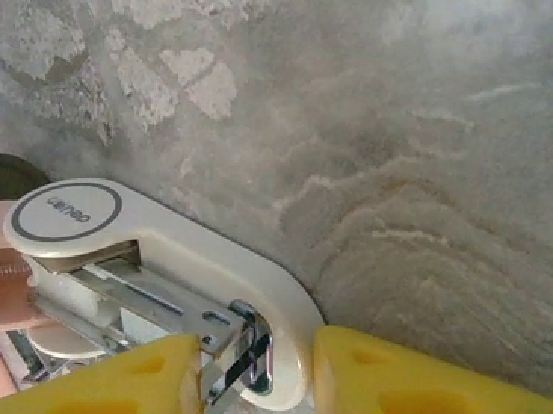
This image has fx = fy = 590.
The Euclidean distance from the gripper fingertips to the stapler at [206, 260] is 19 millimetres.
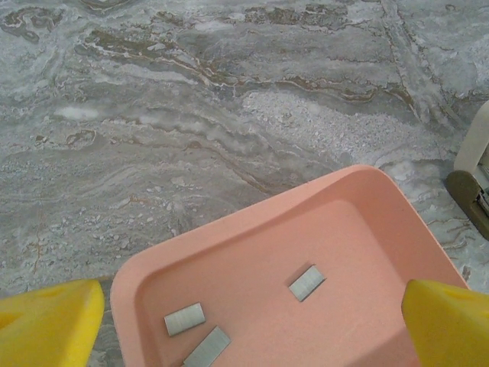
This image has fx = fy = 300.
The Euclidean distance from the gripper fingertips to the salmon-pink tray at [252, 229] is 113 millimetres.
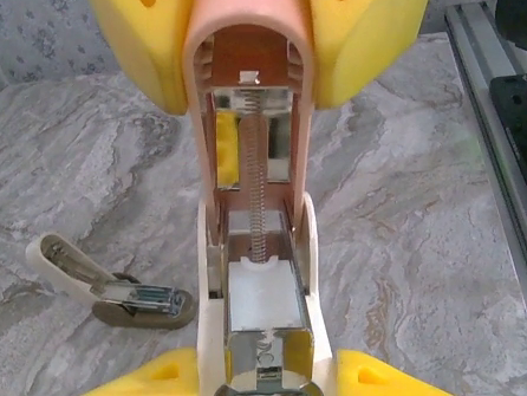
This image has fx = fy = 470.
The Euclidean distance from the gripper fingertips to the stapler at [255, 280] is 25 millimetres.
